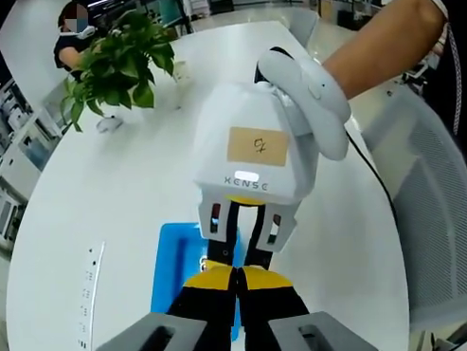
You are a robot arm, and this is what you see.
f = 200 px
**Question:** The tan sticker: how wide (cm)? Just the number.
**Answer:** 1.6

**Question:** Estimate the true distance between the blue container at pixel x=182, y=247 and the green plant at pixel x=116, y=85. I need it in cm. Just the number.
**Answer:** 41.6

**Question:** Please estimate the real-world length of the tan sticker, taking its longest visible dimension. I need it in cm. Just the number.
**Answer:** 2.6

